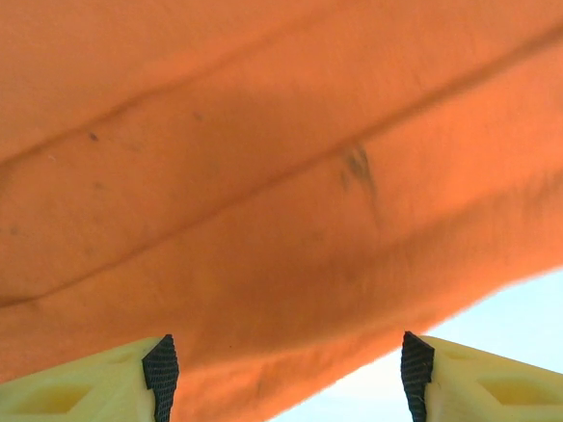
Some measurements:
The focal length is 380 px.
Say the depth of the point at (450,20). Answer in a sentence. From the viewpoint of this photo, the point at (450,20) is 13.3 centimeters away.
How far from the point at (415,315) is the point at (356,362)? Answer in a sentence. distance from the point at (356,362) to the point at (415,315) is roughly 2.8 centimeters
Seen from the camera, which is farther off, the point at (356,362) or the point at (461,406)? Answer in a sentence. Of the point at (356,362) and the point at (461,406), the camera is farther from the point at (356,362).
